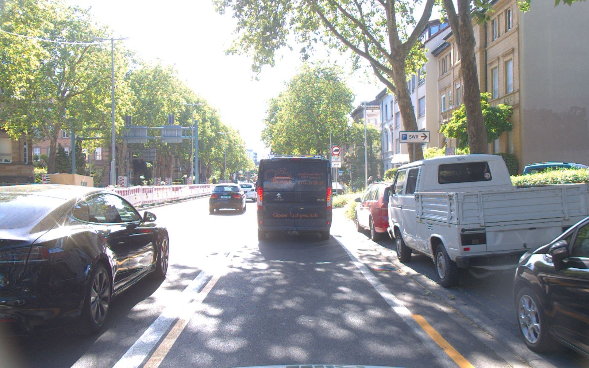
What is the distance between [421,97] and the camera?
46123 millimetres

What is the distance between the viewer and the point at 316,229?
12.7 m

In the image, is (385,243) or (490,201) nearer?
(490,201)

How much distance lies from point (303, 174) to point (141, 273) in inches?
253

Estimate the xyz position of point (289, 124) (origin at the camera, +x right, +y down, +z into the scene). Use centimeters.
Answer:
(-135, -730, 6685)

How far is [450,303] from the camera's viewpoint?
6.41m

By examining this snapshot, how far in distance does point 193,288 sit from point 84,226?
7.90 feet

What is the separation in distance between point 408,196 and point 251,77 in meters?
13.6

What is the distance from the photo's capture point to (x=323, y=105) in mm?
70091

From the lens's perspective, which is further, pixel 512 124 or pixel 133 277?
pixel 512 124

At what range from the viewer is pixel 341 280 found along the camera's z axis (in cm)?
794

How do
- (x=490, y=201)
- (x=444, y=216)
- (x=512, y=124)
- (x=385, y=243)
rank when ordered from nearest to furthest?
(x=490, y=201), (x=444, y=216), (x=385, y=243), (x=512, y=124)

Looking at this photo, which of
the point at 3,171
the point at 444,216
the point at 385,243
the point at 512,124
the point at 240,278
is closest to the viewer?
the point at 444,216

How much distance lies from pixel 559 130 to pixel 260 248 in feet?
77.6

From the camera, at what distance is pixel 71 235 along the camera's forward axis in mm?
4666

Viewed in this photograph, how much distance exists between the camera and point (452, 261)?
23.0ft

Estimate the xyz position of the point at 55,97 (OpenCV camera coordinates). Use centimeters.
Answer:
(-2390, -777, 4850)

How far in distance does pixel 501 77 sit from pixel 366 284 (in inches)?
1087

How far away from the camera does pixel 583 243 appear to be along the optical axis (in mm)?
3899

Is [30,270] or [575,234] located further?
[575,234]

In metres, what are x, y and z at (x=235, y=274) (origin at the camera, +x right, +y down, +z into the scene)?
(-1.07, 1.49, 8.33)

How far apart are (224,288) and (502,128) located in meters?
26.6

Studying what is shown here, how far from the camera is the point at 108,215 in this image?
573 centimetres
